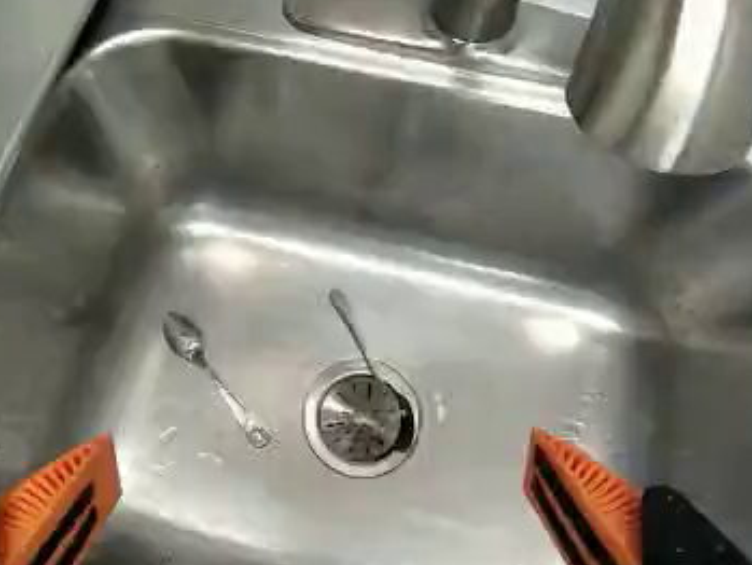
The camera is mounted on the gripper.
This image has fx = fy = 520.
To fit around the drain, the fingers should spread 110 millimetres.
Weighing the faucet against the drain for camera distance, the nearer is the faucet.
